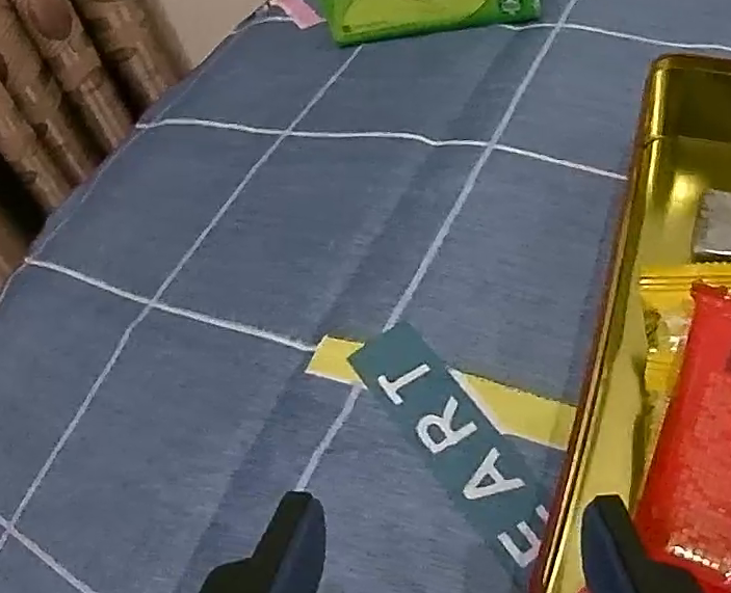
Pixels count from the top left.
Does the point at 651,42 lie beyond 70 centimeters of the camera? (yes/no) no
